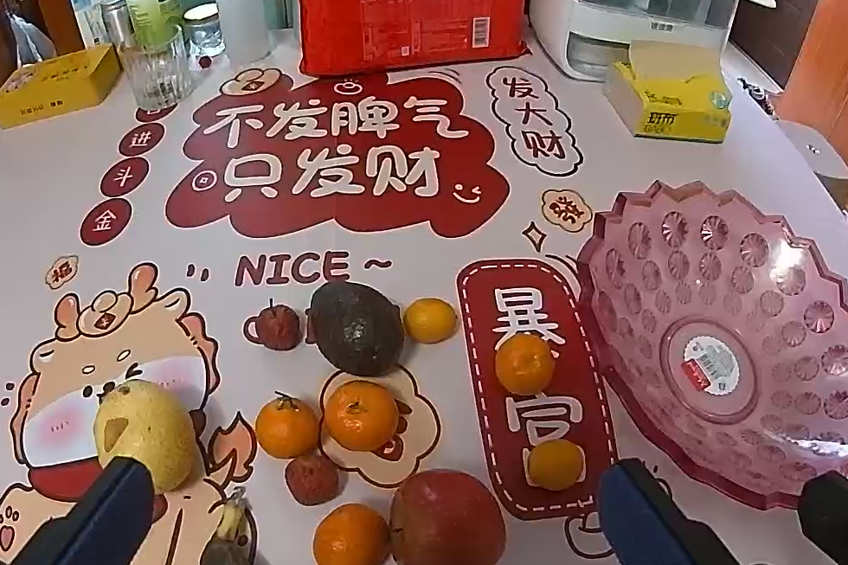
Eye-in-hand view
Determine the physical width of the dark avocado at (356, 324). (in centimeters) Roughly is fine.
It measures about 6 cm.

